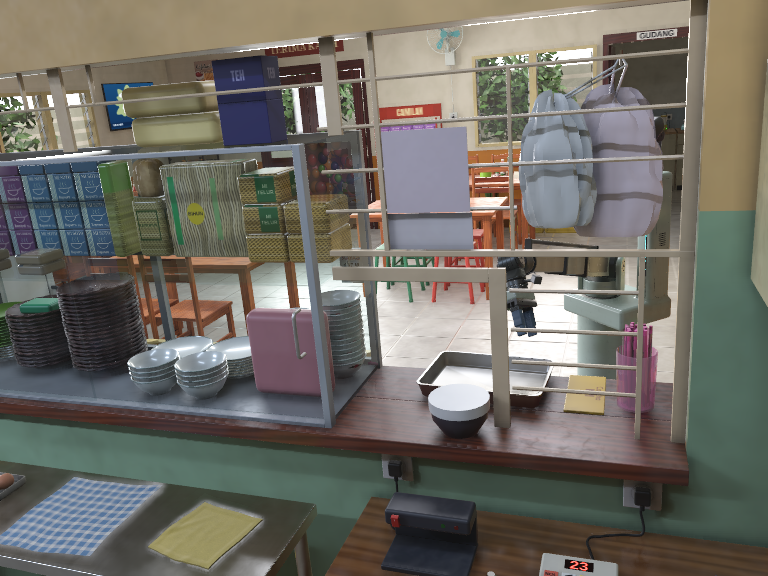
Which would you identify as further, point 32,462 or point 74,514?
point 32,462

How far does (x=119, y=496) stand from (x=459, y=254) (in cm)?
116.6

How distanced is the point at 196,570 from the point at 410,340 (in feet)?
11.290

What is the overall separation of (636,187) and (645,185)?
0.020 m

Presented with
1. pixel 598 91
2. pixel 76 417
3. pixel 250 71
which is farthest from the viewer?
pixel 76 417

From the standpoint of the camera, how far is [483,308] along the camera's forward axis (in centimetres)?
547.3

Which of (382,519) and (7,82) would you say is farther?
(7,82)

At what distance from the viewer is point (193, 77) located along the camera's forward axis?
9119 mm

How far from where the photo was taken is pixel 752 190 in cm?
130.5

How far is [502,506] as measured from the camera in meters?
1.699

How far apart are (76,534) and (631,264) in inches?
222.00

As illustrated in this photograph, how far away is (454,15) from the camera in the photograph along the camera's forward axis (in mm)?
1386

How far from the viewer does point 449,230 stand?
1.587 meters

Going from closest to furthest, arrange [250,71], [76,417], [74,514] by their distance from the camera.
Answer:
[250,71] < [74,514] < [76,417]

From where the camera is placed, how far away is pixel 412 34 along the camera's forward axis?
26.287 feet

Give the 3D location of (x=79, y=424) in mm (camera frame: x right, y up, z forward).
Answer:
(-958, -429, 2110)

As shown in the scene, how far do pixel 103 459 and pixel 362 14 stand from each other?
1.564 metres

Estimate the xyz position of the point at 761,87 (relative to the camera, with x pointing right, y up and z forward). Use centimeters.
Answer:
(70.3, 37.3, 124.9)

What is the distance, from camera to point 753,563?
145.2cm

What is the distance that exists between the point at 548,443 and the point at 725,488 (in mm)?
392

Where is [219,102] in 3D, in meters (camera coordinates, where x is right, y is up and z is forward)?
(-0.418, 0.471, 1.702)

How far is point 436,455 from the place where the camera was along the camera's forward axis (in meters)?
1.635

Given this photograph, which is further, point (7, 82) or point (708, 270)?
point (7, 82)
